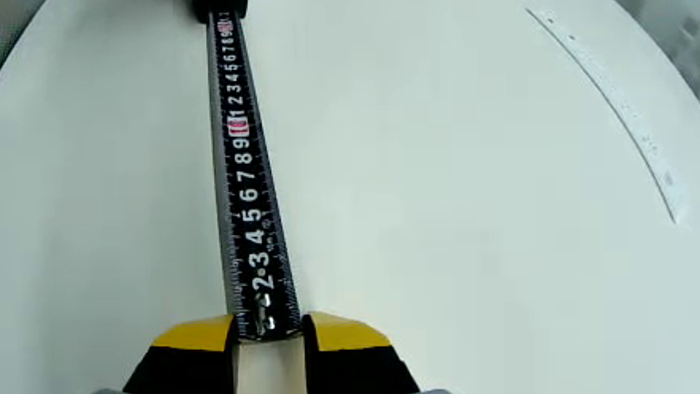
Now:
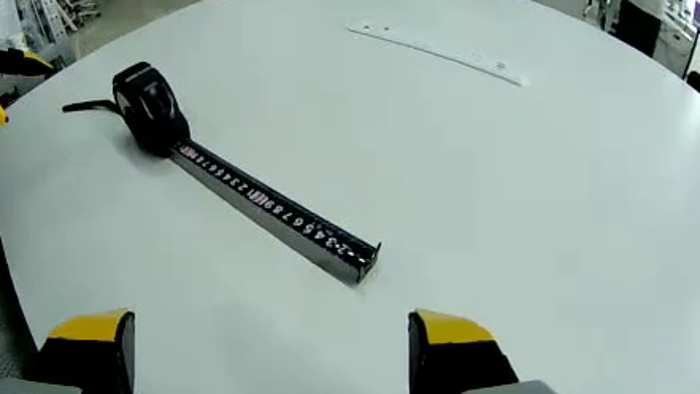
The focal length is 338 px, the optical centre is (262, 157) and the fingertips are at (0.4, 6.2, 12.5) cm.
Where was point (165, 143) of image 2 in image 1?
[209, 7]
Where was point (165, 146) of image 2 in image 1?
[207, 10]
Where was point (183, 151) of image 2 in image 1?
[219, 24]
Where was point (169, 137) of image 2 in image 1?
[215, 1]
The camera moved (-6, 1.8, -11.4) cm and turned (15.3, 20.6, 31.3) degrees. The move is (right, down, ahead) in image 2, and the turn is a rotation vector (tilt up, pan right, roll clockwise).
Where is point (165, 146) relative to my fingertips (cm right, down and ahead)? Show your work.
In image 1: (207, 10)
Lens distortion: small
Corrected for the turn = (207, 10) rotated by (-15.3, -20.6, -31.3) degrees = (27, 178)
Parallax in x = 27 − 165 = -138 px
Pixels from centre = 27 − 262 = -235 px
Depth = (focal length × move right − pixels from centre × move ahead) / parallax = (338 × (-6) − (-235) × (-11.4)) / (-138) = (-2028 − 2679) / (-138) = -4707 / (-138) = 34.1 cm
Right of the camera ≈ -10.0 cm
Down from the camera ≈ -1.1 cm
Offset = (right, down, depth) − fingertips = (-10.0, -1.1, 34.1) − (0.4, 6.2, 12.5) = (-10.4, -7.3, 21.6) cm
Between the fingers? no
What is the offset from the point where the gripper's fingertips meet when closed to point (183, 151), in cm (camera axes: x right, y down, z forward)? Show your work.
In image 1: (219, 24)
Lens distortion: small
Corrected for the turn = (219, 24) rotated by (-15.3, -20.6, -31.3) degrees = (48, 184)
Parallax in x = 48 − 183 = -135 px
Pixels from centre = 48 − 262 = -214 px
Depth = (focal length × move right − pixels from centre × move ahead) / parallax = (338 × (-6) − (-214) × (-11.4)) / (-135) = (-2028 − 2439.6) / (-135) = -4467.6 / (-135) = 33.1 cm
Right of the camera ≈ -7.9 cm
Down from the camera ≈ -0.6 cm
Offset = (right, down, depth) − fingertips = (-7.9, -0.6, 33.1) − (0.4, 6.2, 12.5) = (-8.3, -6.8, 20.6) cm
Between the fingers? no
